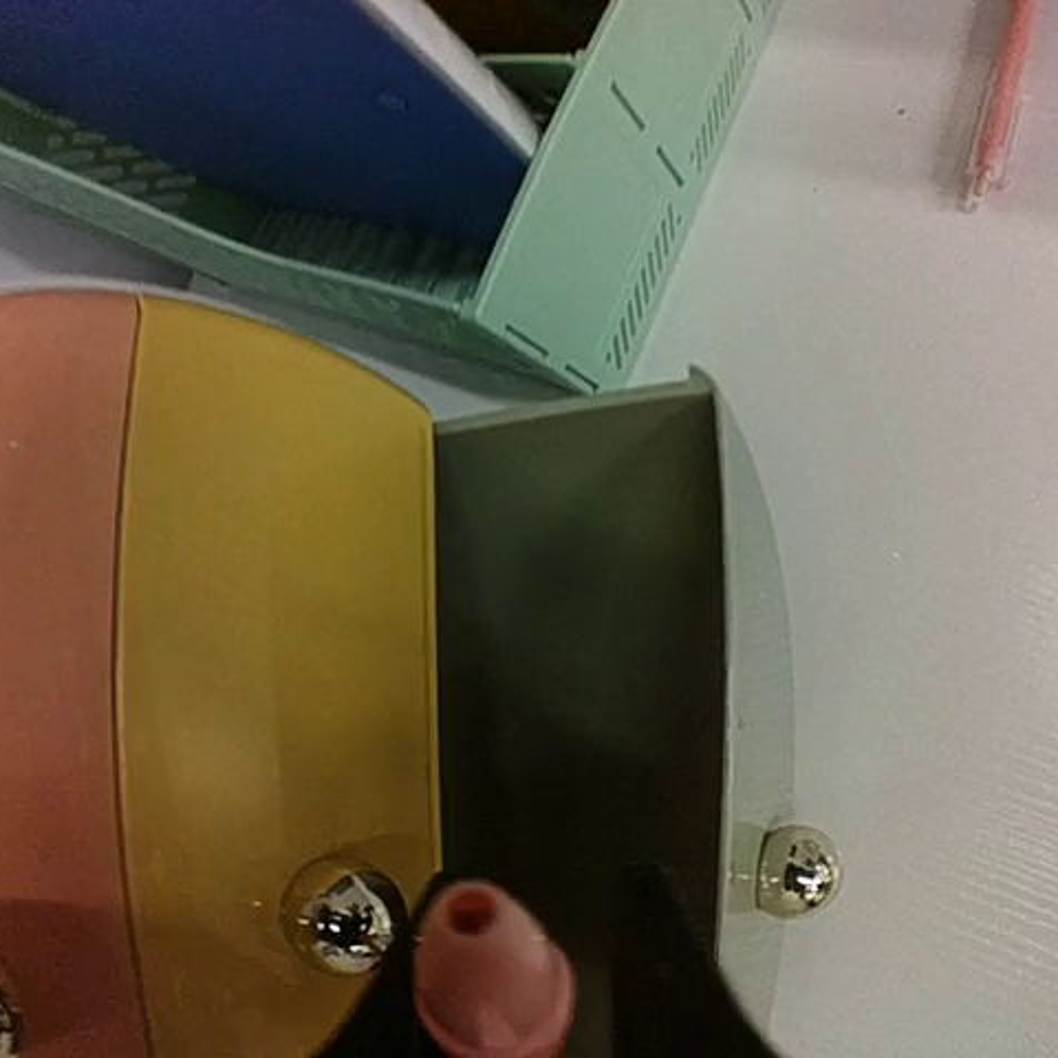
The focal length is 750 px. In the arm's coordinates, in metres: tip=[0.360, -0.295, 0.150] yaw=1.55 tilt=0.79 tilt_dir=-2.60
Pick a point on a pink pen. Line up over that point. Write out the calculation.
Pink pen: pixel (490, 1019)
Going straight down, the gripper lands at: (665, 834)
Offset right in the picture ≈ 0.008 m (measured in the arm's xy plane; from this camera angle, the point appears left of the landing spot)
Offset up in the picture ≈ -0.005 m
Picture right, in the arm's axes = (cos(yaw), sin(yaw)) = (cos(1.55), sin(1.55)) = (0.021, 1.000)
Picture up, in the arm's axes = (-sin(yaw), cos(yaw)) = (-1.000, 0.021)
Move = offset right × picture right + offset up × picture up = 0.008 × (0.021, 1.000) + (-0.005) × (-1.000, 0.021) = (0.005, 0.008) m
New position = tip + move = (0.360, -0.295) + (0.005, 0.008) = (0.365, -0.287) m
Distance to move = √(0.005² + 0.008²) = 0.009 m
Lined up to begin with (within 0.02 m)? 0.009 < 0.02, so yes
